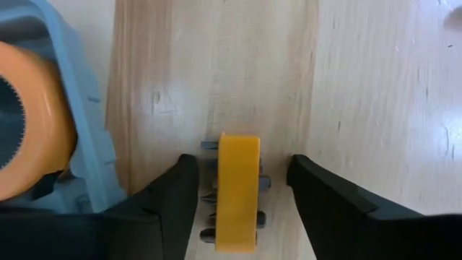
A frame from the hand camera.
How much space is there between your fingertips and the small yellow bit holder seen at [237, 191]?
18 millimeters
